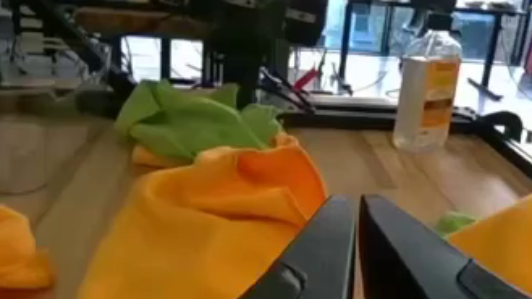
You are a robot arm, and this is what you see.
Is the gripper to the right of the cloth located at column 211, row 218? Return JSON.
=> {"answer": true}
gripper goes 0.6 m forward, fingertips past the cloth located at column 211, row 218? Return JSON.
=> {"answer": true}
